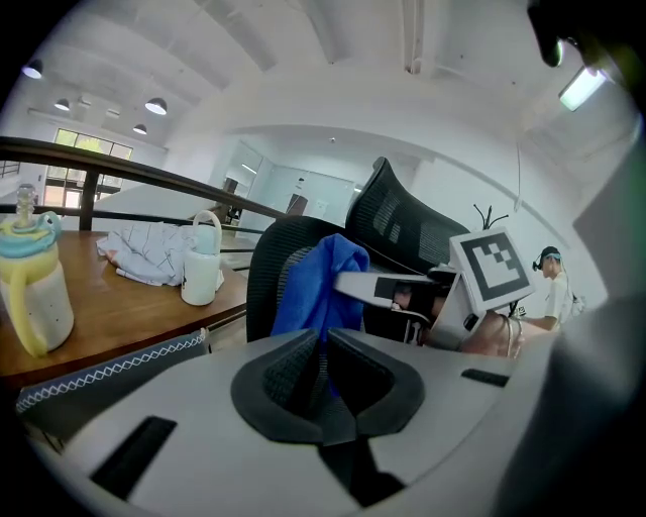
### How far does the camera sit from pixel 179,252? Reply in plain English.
That's 30.8 centimetres.

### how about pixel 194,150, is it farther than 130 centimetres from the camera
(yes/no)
yes

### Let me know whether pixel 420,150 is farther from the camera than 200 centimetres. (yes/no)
no

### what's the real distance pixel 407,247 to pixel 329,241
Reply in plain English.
16.0 centimetres or so.

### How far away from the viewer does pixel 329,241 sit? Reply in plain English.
Around 16.9 centimetres.

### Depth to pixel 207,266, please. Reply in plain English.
I'd estimate 28.4 centimetres.

